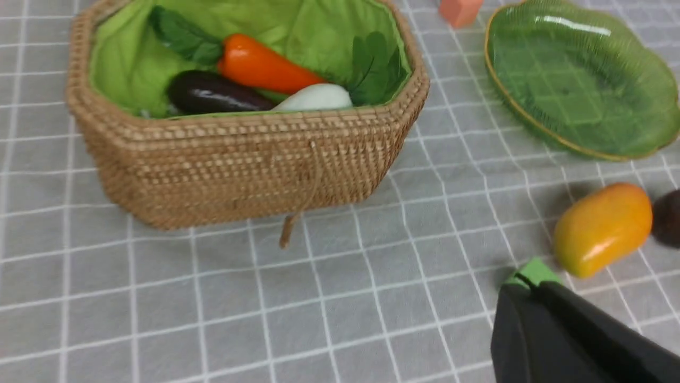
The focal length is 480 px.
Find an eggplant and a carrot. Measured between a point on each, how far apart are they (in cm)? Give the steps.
Eggplant: at (202, 92), depth ≈ 42.6 cm
Carrot: at (251, 64), depth ≈ 42.9 cm
Offset in the image plane ≈ 5.0 cm
Depth offset = 42.9 - 42.6 = 0.3 cm
Total distance = sqrt(offset in the image plane^2 + depth offset^2) = sqrt(5.0^2 + 0.3^2) = 5.0 cm
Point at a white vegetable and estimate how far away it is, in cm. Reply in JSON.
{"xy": [322, 96], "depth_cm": 39.4}
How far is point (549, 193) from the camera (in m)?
0.524
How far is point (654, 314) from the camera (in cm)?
47.3
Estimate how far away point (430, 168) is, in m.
0.507
